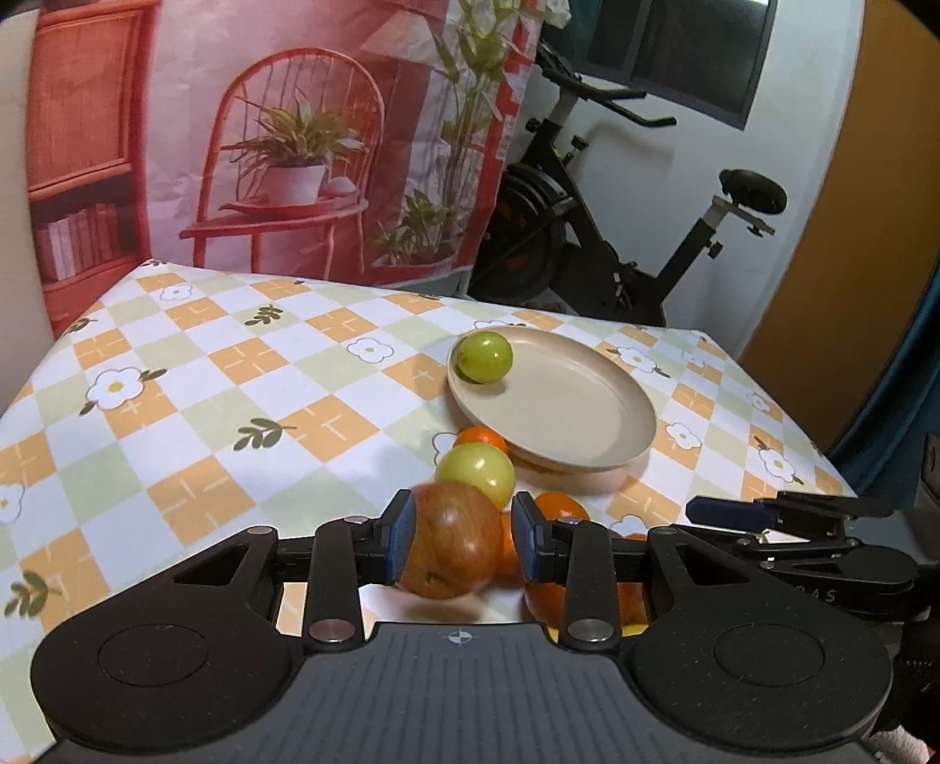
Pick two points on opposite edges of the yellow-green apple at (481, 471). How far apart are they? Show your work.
True size ≈ 4.5 cm
Edge pixels: (444, 455), (515, 486)
Apparent size = √((515 − 444)² + (486 − 455)²) = 77 px
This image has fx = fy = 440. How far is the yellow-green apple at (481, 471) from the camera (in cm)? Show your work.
Distance from the camera = focal length × true size ÷ apparent size = 440 × 4.5 ÷ 77 = 25.7 cm
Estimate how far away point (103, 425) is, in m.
0.247
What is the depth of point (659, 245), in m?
1.360
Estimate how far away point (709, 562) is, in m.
0.078
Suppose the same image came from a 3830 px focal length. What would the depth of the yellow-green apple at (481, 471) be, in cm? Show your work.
Distance from the camera = focal length × true size ÷ apparent size = 3830 × 4.5 ÷ 77 = 223.8 cm
